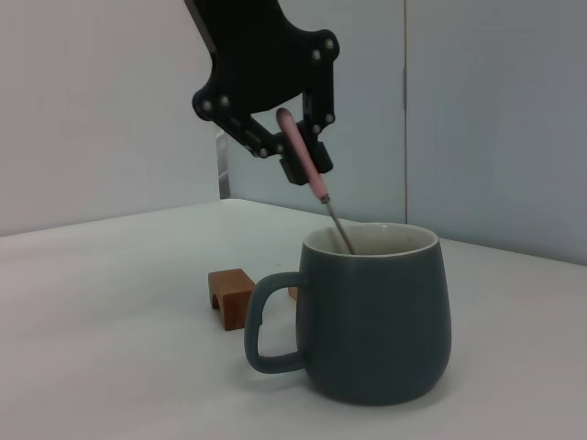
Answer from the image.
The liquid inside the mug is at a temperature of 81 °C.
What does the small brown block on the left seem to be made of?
Wood

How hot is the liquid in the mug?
The liquid in the mug is at 81 °C.

Depth estimate for the cup located at (376, 316), please. In inches, please. Reply in plain English.
It's roughly 11.6 inches from the lens.

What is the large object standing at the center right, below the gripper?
A dark grey-green mug

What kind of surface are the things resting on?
They are resting on a plain white tabletop.

What's the camera depth reading for the spot at (538, 161), in inches? Reply in plain English.
The camera is 22.2 inches from the spot at (538, 161).

